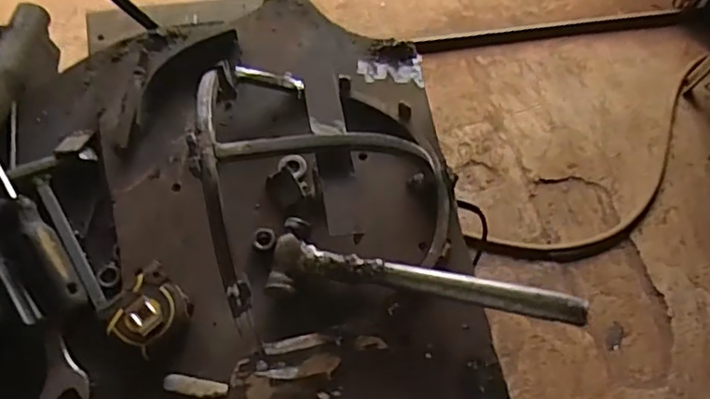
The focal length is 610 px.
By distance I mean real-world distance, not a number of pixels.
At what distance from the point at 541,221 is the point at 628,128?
13.40 inches

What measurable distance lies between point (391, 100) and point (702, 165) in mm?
1218

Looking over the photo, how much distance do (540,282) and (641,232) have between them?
0.916 feet

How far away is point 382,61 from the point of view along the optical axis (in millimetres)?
571

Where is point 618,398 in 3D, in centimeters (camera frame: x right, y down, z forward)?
(55.0, 41.5, 126.4)

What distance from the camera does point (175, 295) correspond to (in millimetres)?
455

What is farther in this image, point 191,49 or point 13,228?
point 191,49

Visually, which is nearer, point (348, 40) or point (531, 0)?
point (348, 40)

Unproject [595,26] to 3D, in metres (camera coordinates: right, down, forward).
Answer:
(0.658, -0.473, 1.655)

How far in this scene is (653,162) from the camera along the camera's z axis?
58.12 inches

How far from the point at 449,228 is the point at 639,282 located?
3.455 ft

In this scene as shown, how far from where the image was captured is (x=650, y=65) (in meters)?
1.574

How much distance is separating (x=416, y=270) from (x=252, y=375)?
0.480ft

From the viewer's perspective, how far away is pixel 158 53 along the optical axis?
0.564m

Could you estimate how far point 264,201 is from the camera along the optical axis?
511mm

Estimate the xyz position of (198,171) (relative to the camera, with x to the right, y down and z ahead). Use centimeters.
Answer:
(-10.2, -1.8, 39.7)

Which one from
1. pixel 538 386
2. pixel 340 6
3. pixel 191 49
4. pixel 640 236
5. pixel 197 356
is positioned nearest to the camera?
pixel 197 356

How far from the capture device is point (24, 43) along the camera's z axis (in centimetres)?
57.7

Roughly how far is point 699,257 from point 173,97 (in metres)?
1.291

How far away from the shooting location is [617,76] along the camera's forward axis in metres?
1.549

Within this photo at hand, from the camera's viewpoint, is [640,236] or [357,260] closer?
[357,260]

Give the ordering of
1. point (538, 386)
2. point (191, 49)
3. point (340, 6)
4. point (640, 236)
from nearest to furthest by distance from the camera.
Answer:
point (191, 49) < point (538, 386) < point (640, 236) < point (340, 6)

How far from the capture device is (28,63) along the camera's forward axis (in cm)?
59.1
